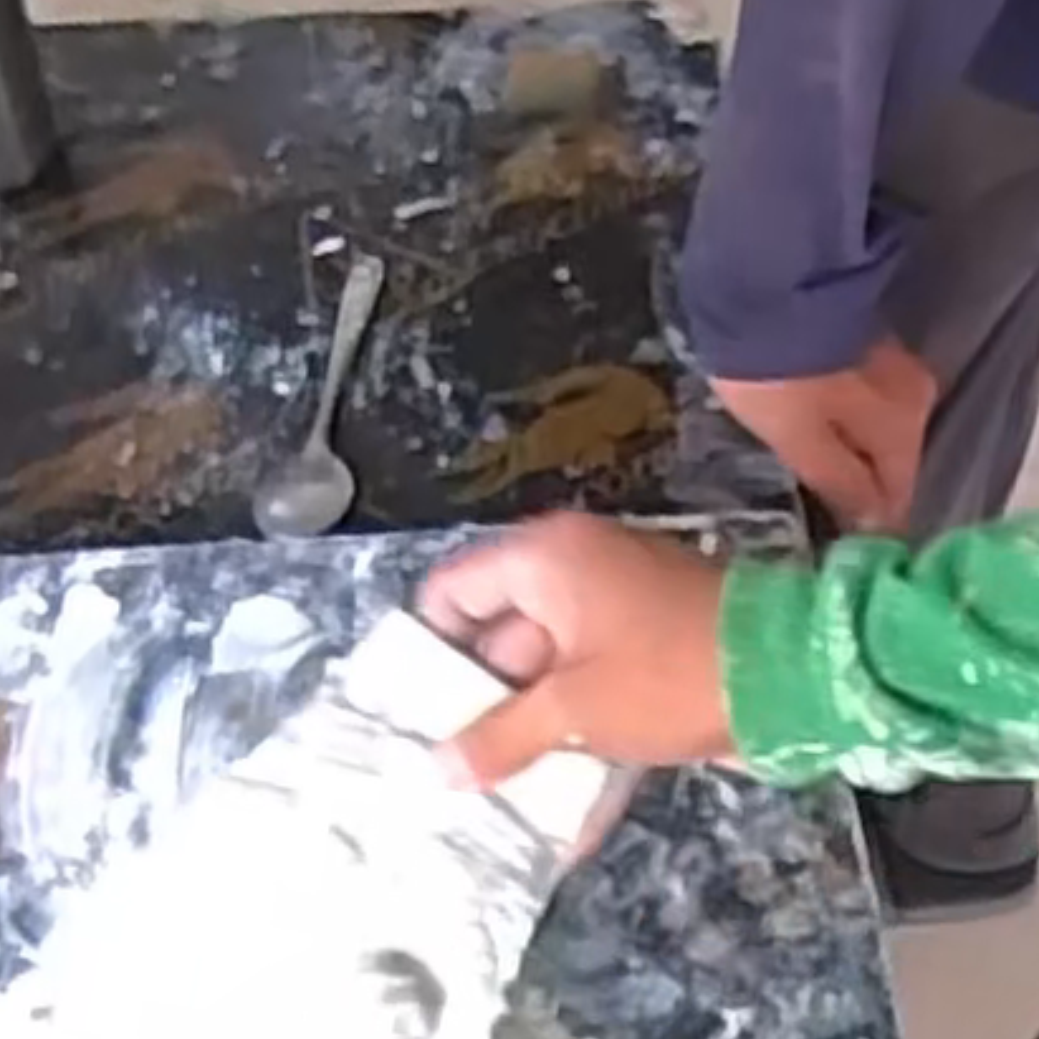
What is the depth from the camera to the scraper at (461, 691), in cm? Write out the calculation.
Edge pixels: (362, 640), (607, 816)
True size parallel to the image plane ~ 9.1 cm
Apparent size = sqrt((607 - 362)**2 + (816 - 640)**2) = 302 px
Focal length ~ 1750 px
Depth = focal length * true size / apparent size = 1750 * 9.1 / 302 = 52.7 cm
